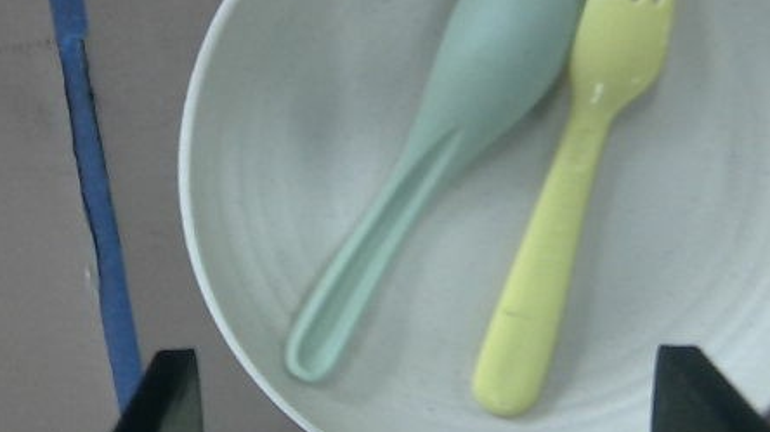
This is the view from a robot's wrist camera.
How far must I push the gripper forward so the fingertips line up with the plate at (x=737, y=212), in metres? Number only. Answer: 0.104
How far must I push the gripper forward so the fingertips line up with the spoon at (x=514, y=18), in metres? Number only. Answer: 0.078
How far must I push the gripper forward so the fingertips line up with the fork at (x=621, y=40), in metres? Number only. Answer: 0.079
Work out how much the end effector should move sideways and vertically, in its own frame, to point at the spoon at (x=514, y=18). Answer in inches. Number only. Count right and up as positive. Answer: [1.0, 2.6]
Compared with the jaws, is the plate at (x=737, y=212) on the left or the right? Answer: right
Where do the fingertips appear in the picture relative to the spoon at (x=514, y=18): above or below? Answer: below
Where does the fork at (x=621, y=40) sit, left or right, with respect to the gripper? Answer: right
